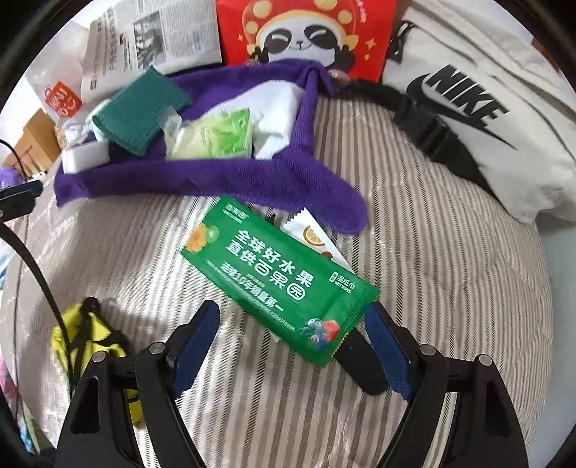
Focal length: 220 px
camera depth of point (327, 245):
14.3 cm
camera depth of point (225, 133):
16.5 cm
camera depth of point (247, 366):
11.4 cm
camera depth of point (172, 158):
15.5 cm
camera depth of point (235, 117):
16.8 cm
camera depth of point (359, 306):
11.7 cm
